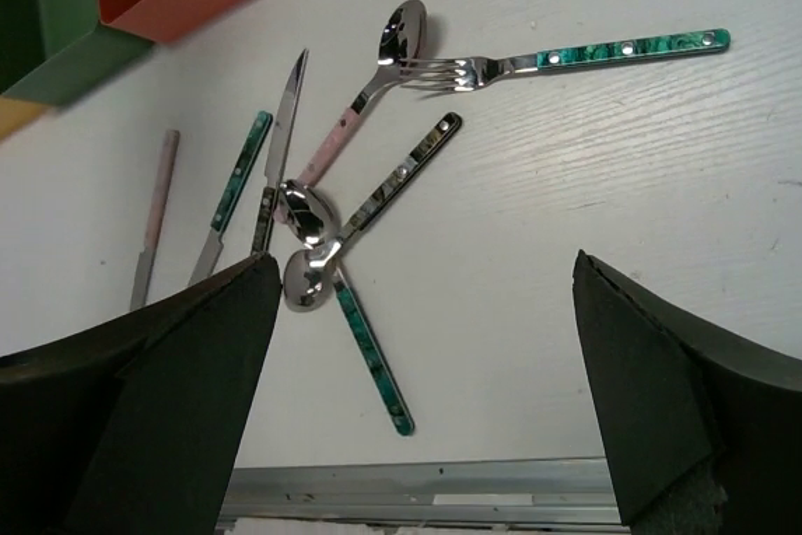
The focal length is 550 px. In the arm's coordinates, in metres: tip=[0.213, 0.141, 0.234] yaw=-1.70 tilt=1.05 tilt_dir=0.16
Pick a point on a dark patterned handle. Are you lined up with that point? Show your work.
Dark patterned handle: pixel (361, 332)
Spot straight below the gripper: (596, 263)
Gap right in the image ≈ -0.172 m
Gap up in the image ≈ -0.053 m
Image right, in the arm's axes = (cos(yaw), sin(yaw)) = (cos(-1.70), sin(-1.70)) = (-0.129, -0.992)
Image up, in the arm's axes = (-sin(yaw), cos(yaw)) = (0.992, -0.129)
Move = gap right × image right + gap up × image up = -0.172 × (-0.129, -0.992) + (-0.053) × (0.992, -0.129) = (-0.030, 0.177) m
New position = tip + move = (0.213, 0.141) + (-0.030, 0.177) = (0.183, 0.318) m
Length of the move = √((-0.030)² + 0.177²) = 0.180 m
Lined up (within 0.02 m)? 0.180 ≥ 0.02, so no
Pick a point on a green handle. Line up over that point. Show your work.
Green handle: pixel (259, 129)
Spot straight below the gripper: (596, 263)
Gap right in the image ≈ -0.280 m
Gap up in the image ≈ 0.112 m
Image right, in the arm's axes = (cos(yaw), sin(yaw)) = (cos(-1.70), sin(-1.70)) = (-0.129, -0.992)
Image up, in the arm's axes = (-sin(yaw), cos(yaw)) = (0.992, -0.129)
Move = gap right × image right + gap up × image up = -0.280 × (-0.129, -0.992) + 0.112 × (0.992, -0.129) = (0.147, 0.263) m
New position = tip + move = (0.213, 0.141) + (0.147, 0.263) = (0.360, 0.404) m
Length of the move = √(0.147² + 0.263²) = 0.301 m
Lined up to begin with (within 0.02 m)? 0.301 ≥ 0.02, so no
